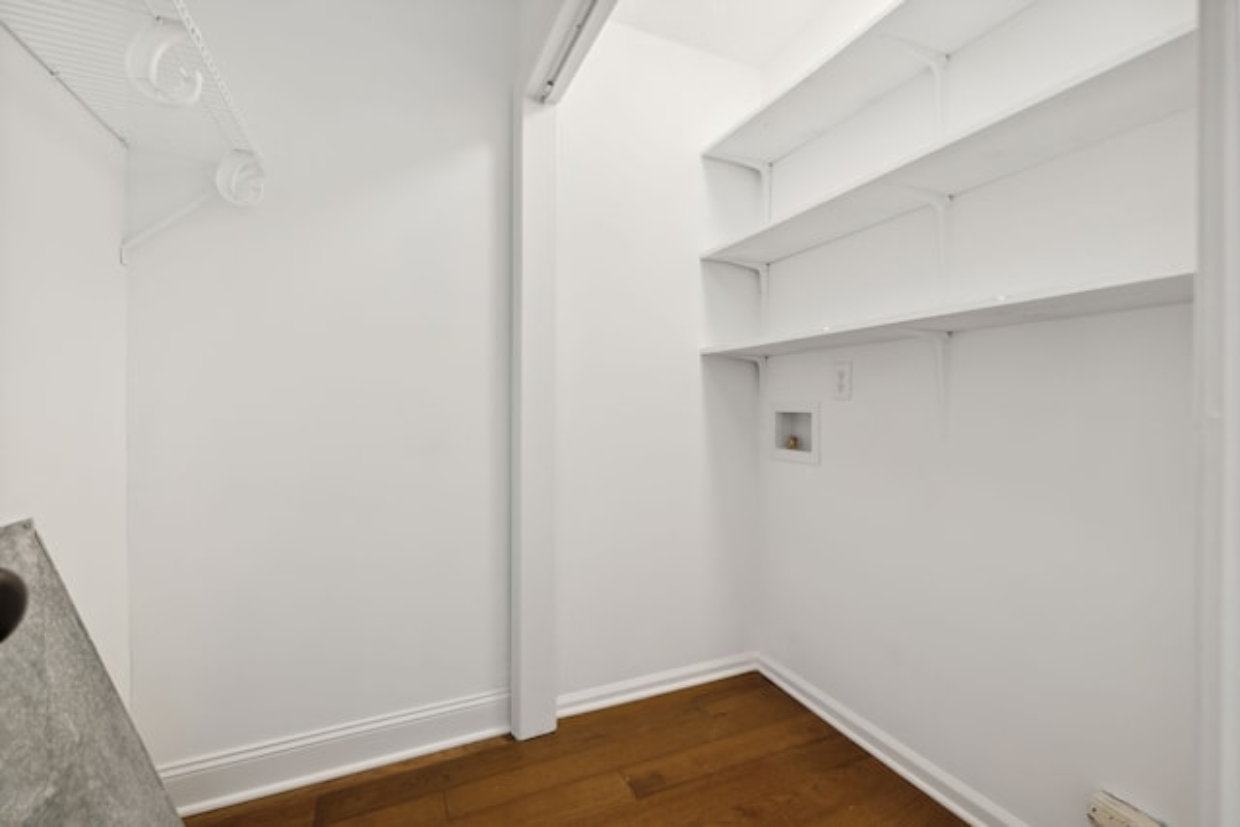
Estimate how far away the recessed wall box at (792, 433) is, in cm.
216.4
